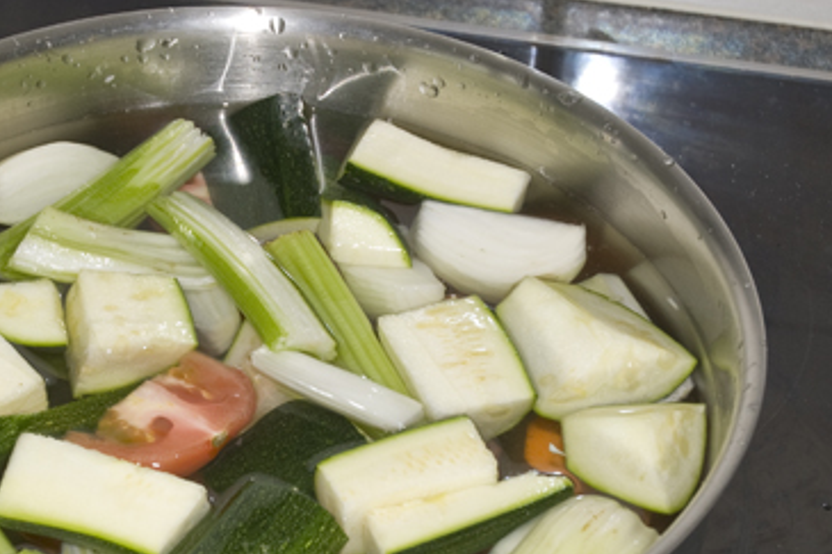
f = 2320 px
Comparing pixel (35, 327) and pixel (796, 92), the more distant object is pixel (796, 92).
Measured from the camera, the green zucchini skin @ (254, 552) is 45.6 centimeters away.
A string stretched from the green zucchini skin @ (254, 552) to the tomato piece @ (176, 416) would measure 4.7 centimeters.
